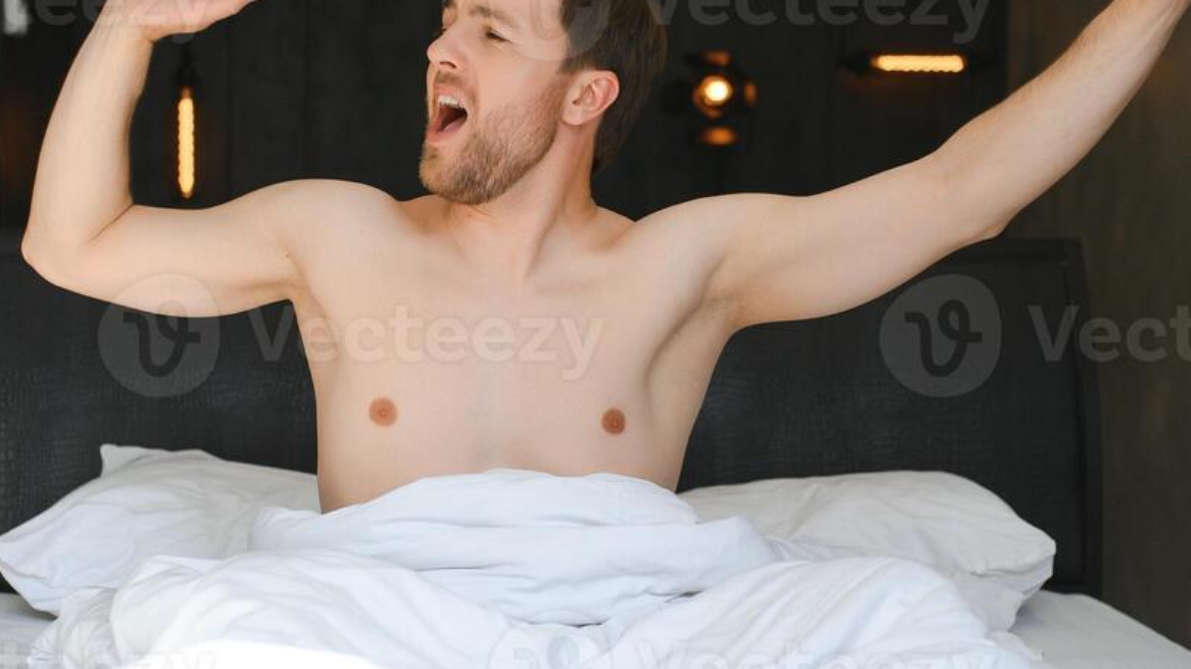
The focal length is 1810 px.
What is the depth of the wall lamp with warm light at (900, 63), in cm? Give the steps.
Opposite edges: (843, 63), (971, 63)
Real size ≈ 33.7 cm
Size in pixels = 971 − 843 = 128 px
Distance = focal length × real size / size in pixels = 1810 × 33.7 / 128 = 476.5 cm
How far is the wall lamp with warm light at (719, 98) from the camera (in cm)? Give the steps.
Opposite edges: (723, 50), (723, 148)
Real size ≈ 25.8 cm
Size in pixels = 148 − 50 = 98 px
Distance = focal length × real size / size in pixels = 1810 × 25.8 / 98 = 476.5 cm
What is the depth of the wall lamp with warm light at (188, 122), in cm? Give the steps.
Opposite edges: (187, 44), (186, 201)
Real size ≈ 38.2 cm
Size in pixels = √((187 − 186)² + (201 − 44)²) = 157 px
Distance = focal length × real size / size in pixels = 1810 × 38.2 / 157 = 440.4 cm
